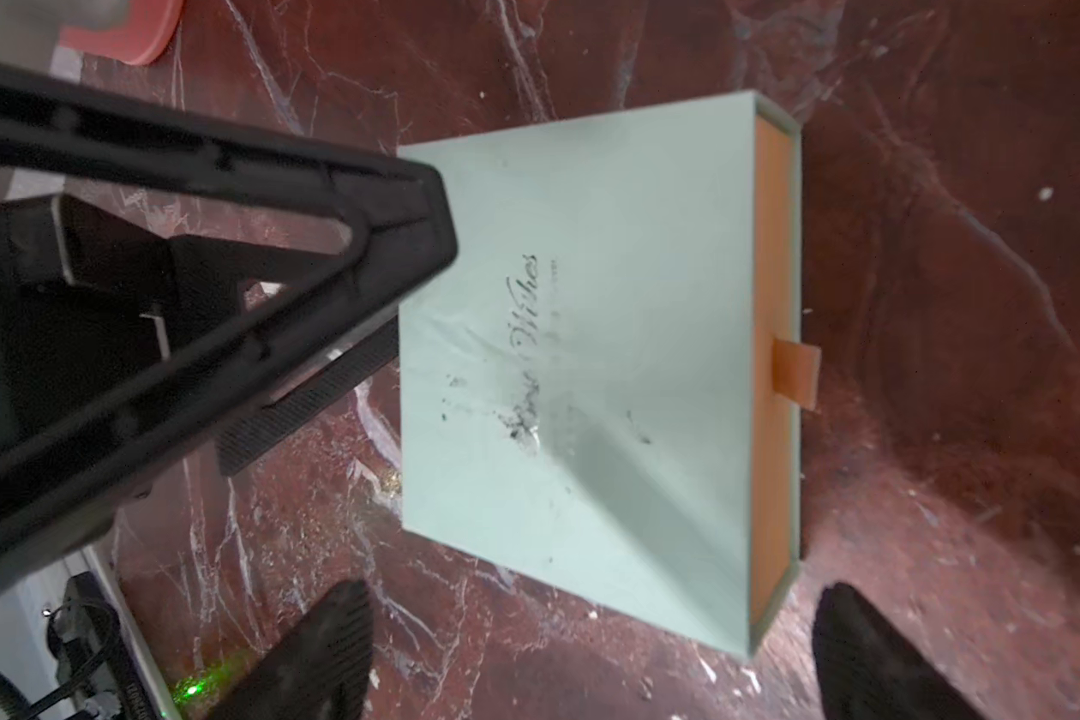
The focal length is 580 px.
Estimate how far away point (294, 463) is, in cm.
23.7
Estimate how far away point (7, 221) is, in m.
0.117
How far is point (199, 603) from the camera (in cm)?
28.6
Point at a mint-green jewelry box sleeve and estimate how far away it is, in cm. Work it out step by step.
Location: (579, 339)
Endpoints: (599, 115), (599, 603)
Span in pixels = 603 − 115 = 488 px
Actual span ≈ 9.0 cm
Depth = focal length × actual span / span in pixels = 580 × 9.0 / 488 = 10.7 cm
